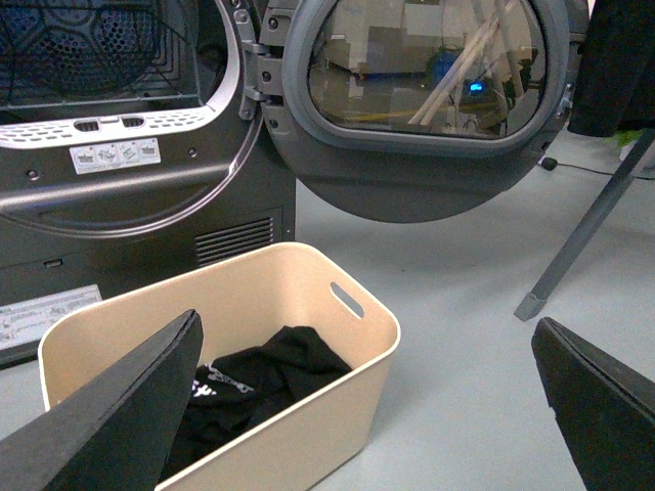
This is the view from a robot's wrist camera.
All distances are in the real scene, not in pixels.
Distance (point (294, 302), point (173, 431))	578 mm
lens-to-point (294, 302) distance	665 mm
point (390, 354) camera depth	429 mm
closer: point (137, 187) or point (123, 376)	point (123, 376)
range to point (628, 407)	72 mm
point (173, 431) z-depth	88 mm
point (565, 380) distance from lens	88 mm
